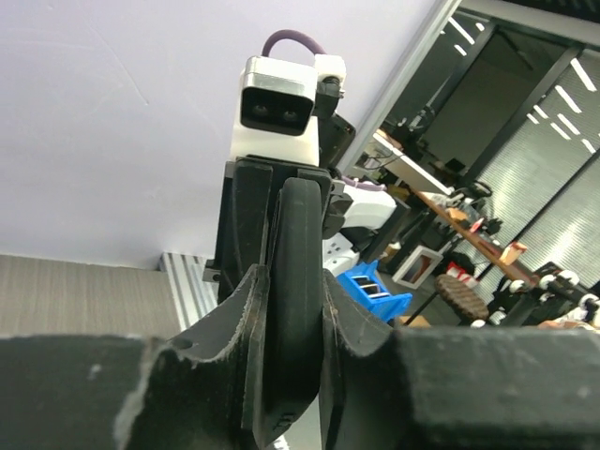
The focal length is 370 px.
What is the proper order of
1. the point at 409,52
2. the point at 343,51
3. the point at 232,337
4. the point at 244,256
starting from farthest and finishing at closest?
1. the point at 409,52
2. the point at 343,51
3. the point at 244,256
4. the point at 232,337

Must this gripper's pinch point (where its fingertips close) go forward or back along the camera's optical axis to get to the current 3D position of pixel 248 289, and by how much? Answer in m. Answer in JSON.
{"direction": "back", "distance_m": 0.038}

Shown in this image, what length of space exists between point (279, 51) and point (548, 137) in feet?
11.290

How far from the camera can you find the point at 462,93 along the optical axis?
3803 mm

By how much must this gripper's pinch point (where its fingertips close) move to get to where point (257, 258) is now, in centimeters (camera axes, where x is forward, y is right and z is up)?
(6.5, -2.2, 0.0)

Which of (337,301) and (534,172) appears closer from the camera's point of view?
(337,301)

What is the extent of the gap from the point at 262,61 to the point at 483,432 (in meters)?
0.212

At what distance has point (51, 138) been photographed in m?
0.568

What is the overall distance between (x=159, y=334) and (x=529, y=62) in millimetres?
4010

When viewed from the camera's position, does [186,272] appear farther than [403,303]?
No

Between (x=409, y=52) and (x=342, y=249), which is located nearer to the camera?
(x=342, y=249)

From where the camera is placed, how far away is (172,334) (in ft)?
2.094

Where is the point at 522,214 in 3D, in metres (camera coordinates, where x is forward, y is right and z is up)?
(3.273, 1.988, 0.115)

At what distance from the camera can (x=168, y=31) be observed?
54.7 cm

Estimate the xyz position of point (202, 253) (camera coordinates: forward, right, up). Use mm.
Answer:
(847, -225, -61)

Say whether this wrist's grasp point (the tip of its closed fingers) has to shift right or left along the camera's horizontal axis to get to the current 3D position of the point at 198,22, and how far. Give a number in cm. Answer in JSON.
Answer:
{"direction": "left", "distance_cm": 15.3}

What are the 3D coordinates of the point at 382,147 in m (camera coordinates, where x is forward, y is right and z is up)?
(1.056, 0.233, 0.228)

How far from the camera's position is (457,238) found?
3179mm

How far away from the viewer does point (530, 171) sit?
3.290m

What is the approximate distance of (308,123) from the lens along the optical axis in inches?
9.70

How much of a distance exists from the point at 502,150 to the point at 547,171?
451 millimetres

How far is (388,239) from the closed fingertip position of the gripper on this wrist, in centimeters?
48.0

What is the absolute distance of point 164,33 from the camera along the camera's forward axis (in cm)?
54.6

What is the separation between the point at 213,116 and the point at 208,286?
351 mm

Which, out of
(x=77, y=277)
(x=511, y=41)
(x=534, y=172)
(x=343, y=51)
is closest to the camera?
(x=77, y=277)

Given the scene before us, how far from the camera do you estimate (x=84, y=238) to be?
692 millimetres

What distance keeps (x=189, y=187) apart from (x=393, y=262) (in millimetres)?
2874
